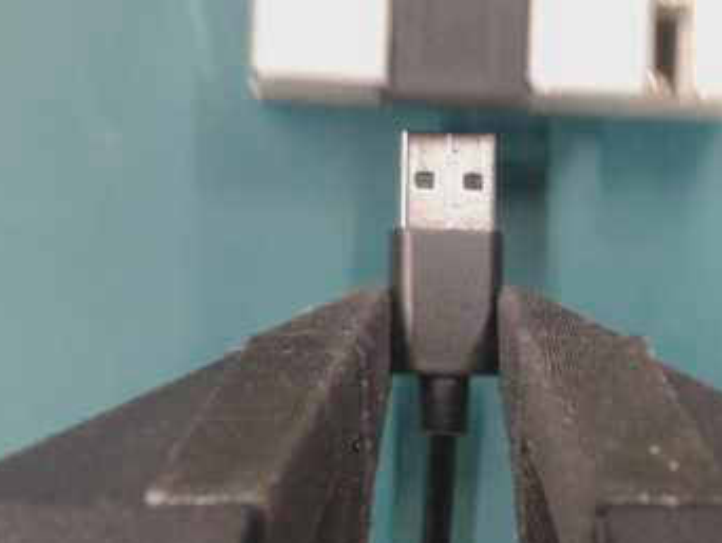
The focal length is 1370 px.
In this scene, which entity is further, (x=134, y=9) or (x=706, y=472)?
(x=134, y=9)

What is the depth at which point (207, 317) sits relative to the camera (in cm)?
18.0

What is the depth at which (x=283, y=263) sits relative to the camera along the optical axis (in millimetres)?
182

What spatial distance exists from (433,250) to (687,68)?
1.57 inches

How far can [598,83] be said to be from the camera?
16.6 centimetres

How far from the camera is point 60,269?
17.7 centimetres

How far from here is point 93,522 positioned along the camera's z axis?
7.9 cm

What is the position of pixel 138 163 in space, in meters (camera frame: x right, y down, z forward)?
(-0.029, -0.014, 0.179)

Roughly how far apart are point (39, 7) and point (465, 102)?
5.6 centimetres

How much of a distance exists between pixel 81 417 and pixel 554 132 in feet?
0.241

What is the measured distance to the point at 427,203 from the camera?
0.174 metres

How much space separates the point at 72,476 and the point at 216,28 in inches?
4.12

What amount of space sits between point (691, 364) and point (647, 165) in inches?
1.12

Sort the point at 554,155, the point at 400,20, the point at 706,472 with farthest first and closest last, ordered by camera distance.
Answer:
the point at 554,155
the point at 400,20
the point at 706,472

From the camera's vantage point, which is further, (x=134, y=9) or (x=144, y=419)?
(x=134, y=9)

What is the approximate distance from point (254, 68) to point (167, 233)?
0.090 ft

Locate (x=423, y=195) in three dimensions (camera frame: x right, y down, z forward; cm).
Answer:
(0.8, -1.0, 17.4)

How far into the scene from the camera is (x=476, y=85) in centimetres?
16.5

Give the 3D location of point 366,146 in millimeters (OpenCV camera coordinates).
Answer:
(1, -17, 184)

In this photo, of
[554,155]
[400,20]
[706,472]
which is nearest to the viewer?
[706,472]

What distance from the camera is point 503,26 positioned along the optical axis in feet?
0.544

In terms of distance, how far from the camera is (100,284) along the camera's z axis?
17.8cm
